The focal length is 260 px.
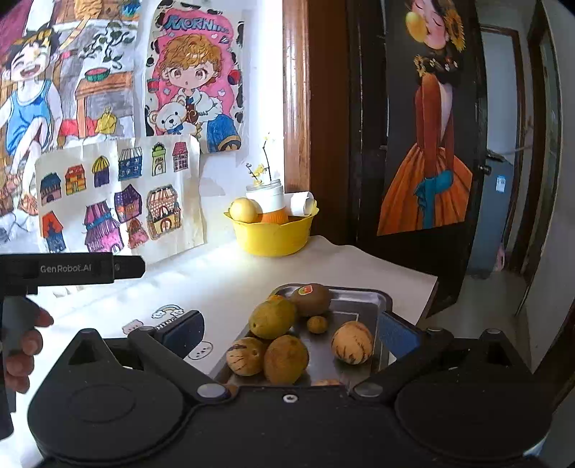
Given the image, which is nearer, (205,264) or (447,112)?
(205,264)

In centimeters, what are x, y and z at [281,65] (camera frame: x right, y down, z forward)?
(-2.2, -46.2, 57.1)

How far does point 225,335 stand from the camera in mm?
378

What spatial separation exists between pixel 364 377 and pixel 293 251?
350mm

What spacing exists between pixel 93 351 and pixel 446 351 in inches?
4.60

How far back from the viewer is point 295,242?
0.583 m

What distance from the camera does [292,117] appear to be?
1.998 ft

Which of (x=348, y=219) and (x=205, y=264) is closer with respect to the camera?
(x=205, y=264)

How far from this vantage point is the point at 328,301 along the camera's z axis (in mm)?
401

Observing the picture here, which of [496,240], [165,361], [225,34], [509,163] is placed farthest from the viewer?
[496,240]

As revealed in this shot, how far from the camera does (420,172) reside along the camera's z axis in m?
0.905

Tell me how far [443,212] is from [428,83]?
55.4cm

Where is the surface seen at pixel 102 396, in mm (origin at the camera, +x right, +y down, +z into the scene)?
(-43, 35, 44)

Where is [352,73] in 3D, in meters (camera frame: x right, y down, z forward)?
(0.187, -0.522, 0.673)

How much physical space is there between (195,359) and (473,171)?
52.46 inches

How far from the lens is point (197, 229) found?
1.956ft

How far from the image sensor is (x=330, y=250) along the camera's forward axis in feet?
2.073

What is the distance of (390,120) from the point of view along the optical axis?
0.779 metres

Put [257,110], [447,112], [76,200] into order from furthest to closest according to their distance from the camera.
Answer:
[447,112] → [257,110] → [76,200]

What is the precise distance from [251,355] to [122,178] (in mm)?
386

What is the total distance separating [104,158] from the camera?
37.7 cm

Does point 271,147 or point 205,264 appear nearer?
point 205,264

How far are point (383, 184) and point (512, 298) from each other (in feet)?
4.697
